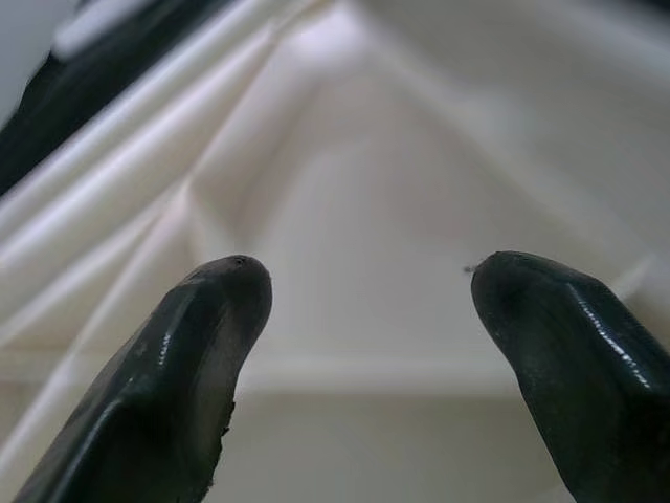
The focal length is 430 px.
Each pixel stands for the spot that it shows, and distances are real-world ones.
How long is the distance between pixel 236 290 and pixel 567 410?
0.202 feet

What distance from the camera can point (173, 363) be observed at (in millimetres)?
60

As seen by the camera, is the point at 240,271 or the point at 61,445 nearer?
the point at 61,445

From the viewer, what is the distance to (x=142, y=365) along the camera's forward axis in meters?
0.059

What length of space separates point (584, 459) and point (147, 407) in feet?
0.215

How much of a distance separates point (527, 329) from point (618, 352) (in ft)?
0.071

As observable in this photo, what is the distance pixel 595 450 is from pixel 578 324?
0.019m

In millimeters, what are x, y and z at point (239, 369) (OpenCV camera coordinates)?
(-20, 24, 87)

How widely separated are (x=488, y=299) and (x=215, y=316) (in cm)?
5.9

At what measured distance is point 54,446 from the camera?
0.056 m

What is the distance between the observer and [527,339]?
81 mm

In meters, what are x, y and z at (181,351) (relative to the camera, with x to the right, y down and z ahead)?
(-0.023, 0.014, 0.062)

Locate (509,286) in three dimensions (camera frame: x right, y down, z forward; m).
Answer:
(0.035, 0.007, 0.087)

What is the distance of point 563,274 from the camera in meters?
0.072

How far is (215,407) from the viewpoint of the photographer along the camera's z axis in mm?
71

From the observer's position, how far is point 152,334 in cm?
6.3

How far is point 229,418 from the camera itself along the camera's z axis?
84mm

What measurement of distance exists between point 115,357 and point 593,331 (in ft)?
0.233

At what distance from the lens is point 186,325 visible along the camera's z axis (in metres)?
0.065
